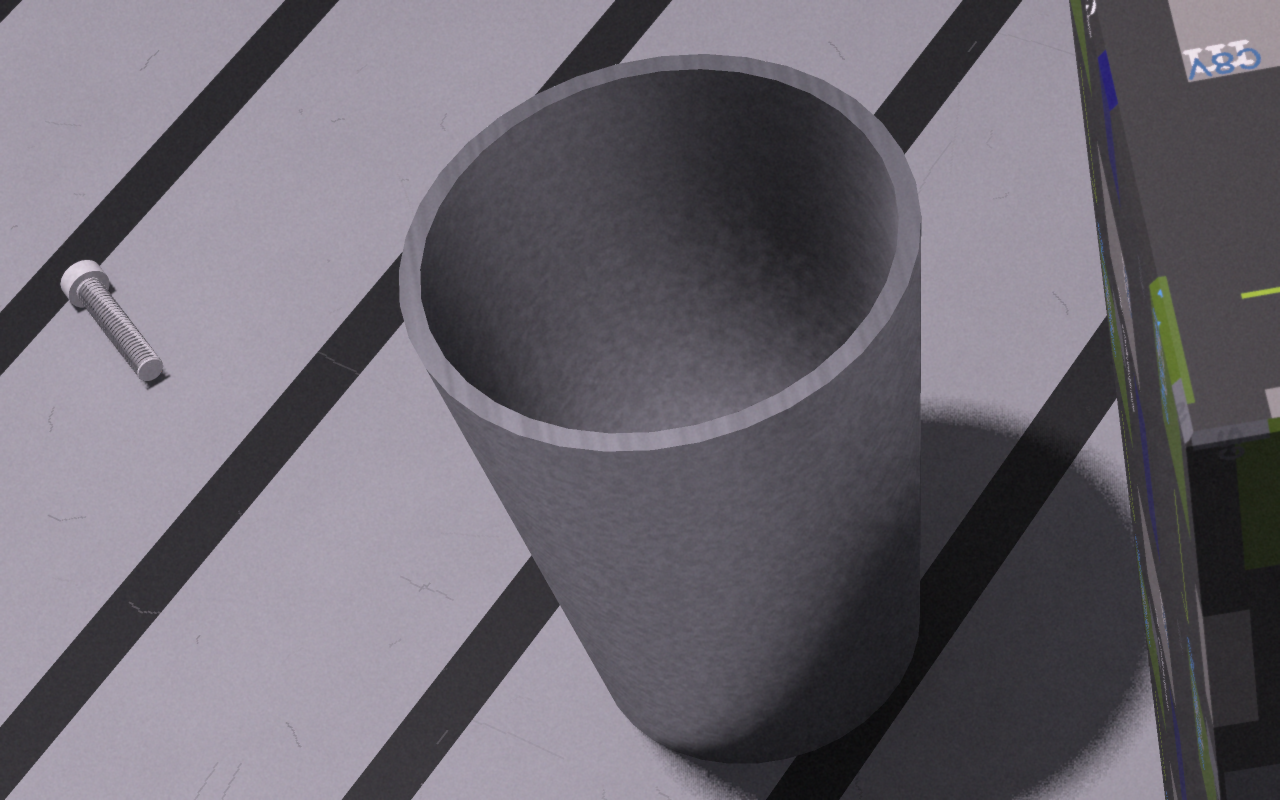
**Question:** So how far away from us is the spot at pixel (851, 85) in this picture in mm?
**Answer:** around 614 millimetres

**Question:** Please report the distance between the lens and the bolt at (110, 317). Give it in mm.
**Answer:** around 602 millimetres

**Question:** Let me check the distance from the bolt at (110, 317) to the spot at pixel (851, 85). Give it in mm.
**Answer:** around 135 millimetres

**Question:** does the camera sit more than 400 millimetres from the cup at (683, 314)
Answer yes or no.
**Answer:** yes

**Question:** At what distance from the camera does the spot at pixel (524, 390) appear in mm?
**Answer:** around 514 millimetres

